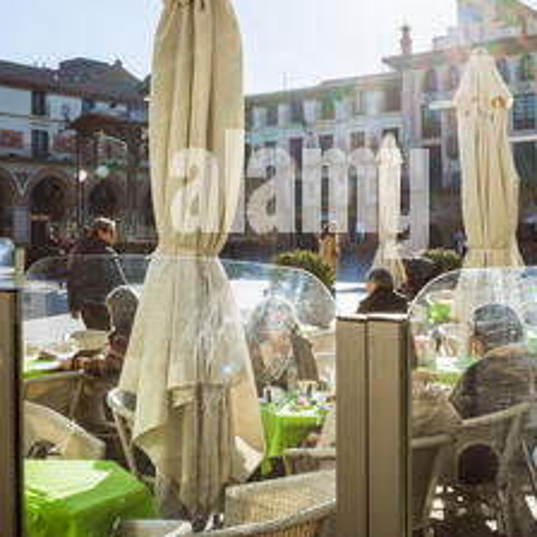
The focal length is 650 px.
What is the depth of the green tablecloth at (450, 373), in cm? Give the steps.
Endpoints: (417, 370), (475, 363)
Physical size ~ 40.7 cm
Size in pixels = sqrt((475 - 417)**2 + (370 - 363)**2) = 58 px
Distance from the camera = focal length * physical size / size in pixels = 650 * 40.7 / 58 = 456.1 cm
